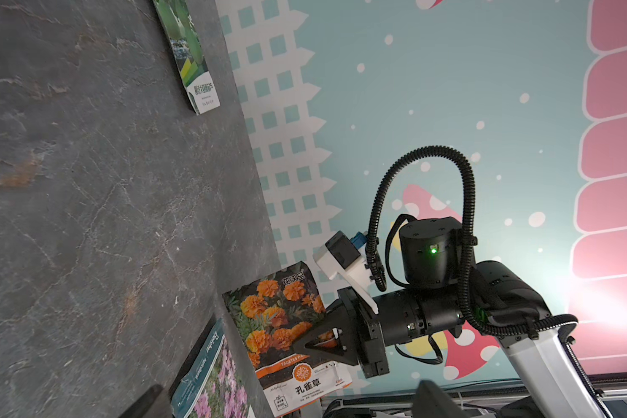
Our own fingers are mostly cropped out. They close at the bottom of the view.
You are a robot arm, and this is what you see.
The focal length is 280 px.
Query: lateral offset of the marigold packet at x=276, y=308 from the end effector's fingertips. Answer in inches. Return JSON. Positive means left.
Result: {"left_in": 0.6}
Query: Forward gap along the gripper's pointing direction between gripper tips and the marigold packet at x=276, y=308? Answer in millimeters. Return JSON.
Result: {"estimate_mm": 211}
